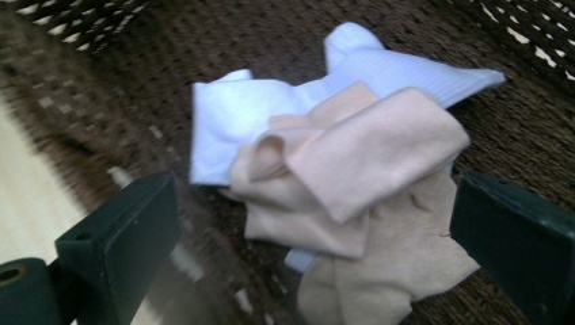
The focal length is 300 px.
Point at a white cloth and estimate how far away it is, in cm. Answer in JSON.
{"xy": [238, 100], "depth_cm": 21.0}
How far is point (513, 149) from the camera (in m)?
0.20
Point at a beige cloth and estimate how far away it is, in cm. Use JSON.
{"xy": [338, 157], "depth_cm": 15.1}
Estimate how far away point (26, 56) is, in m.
0.16
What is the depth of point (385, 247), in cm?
17.5
